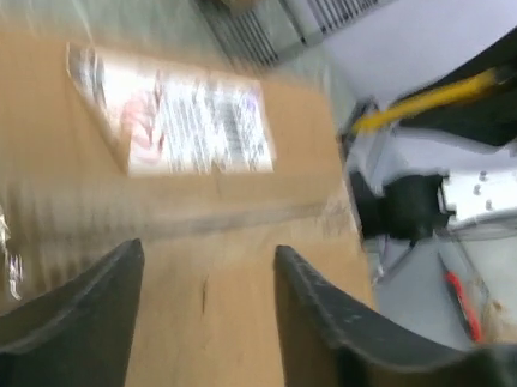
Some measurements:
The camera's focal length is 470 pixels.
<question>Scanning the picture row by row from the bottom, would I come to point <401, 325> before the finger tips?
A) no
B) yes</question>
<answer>B) yes</answer>
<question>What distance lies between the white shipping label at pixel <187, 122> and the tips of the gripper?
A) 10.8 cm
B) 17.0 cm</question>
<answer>A) 10.8 cm</answer>
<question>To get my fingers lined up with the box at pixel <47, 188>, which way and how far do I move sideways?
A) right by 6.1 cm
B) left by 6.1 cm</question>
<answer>B) left by 6.1 cm</answer>
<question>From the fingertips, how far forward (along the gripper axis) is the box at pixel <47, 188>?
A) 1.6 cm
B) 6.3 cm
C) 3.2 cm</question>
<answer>C) 3.2 cm</answer>
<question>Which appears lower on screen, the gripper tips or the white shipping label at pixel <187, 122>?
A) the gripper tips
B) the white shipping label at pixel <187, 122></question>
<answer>A) the gripper tips</answer>
